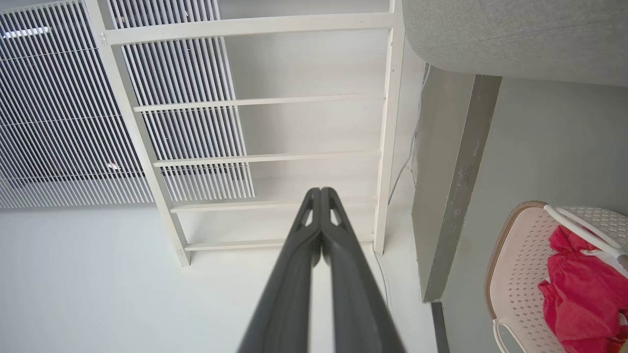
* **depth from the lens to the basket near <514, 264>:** 47 cm
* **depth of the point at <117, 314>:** 93 cm
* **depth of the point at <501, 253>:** 46 cm
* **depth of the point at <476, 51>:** 23 cm
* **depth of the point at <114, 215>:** 104 cm
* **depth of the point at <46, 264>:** 97 cm
